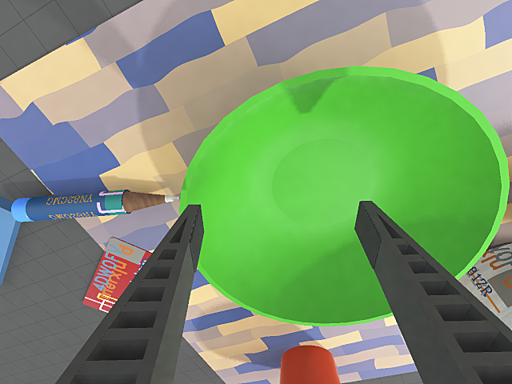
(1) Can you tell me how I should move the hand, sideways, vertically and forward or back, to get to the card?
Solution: left by 11.6 centimeters; down by 10.0 centimeters; forward by 6.5 centimeters
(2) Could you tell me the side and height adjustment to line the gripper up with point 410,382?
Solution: right by 14.2 centimeters; down by 24.2 centimeters
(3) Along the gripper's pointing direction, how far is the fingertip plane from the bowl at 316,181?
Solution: 5.3 centimeters
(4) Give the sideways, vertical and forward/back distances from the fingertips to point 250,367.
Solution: left by 1.5 centimeters; down by 22.6 centimeters; forward by 6.2 centimeters
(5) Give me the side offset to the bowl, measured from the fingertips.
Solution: right by 2.6 centimeters
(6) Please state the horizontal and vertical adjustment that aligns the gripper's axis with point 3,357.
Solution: left by 26.2 centimeters; down by 22.8 centimeters
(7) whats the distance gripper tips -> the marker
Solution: 12.5 centimeters
